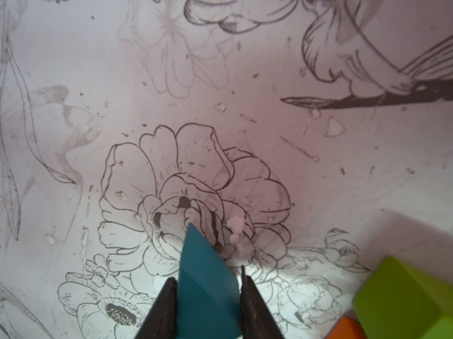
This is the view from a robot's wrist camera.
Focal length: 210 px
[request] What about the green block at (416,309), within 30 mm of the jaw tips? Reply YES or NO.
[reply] NO
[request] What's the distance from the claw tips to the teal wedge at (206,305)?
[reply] Something like 1.3 cm.
